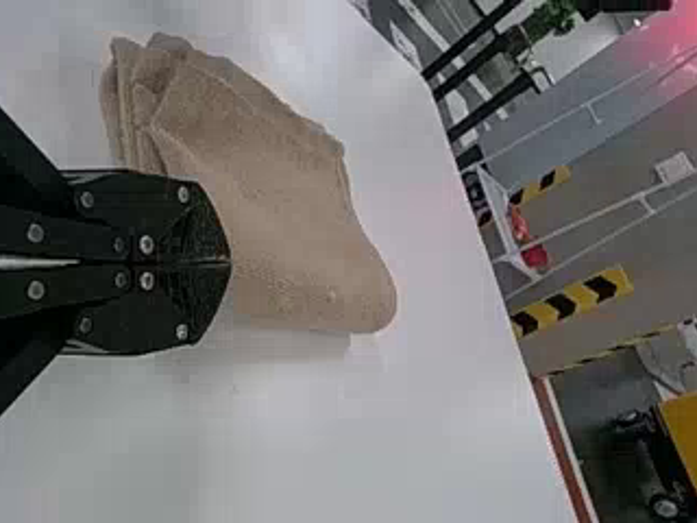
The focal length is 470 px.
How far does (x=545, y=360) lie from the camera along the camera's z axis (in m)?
2.546

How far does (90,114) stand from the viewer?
306 mm

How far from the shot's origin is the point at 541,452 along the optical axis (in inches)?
19.84

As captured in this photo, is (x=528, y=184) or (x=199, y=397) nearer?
(x=199, y=397)

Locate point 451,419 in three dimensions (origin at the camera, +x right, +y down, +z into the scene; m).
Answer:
(0.093, 0.141, 0.415)

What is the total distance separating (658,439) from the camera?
3339 millimetres

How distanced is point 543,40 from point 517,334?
9.921 meters

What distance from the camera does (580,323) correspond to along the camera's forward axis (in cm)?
219.6

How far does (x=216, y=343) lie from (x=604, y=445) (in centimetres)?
372.3

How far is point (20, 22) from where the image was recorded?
0.992ft

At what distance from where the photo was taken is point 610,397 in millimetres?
3904

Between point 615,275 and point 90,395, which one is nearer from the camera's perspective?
point 90,395

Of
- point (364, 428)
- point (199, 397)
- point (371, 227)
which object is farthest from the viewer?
point (371, 227)

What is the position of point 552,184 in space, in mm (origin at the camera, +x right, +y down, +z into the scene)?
(1029, -391, 2303)

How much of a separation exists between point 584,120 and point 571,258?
2.613 ft

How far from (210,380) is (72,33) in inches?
9.80

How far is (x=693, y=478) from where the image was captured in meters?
3.015

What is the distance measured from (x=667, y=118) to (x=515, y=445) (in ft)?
7.004

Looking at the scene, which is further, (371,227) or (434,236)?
(434,236)

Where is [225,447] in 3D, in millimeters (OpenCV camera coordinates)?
(-64, 98, 255)

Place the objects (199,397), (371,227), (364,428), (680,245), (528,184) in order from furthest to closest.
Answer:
(528,184), (680,245), (371,227), (364,428), (199,397)

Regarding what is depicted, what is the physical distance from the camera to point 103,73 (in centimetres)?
32.8

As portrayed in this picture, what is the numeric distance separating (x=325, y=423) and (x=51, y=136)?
23.6cm
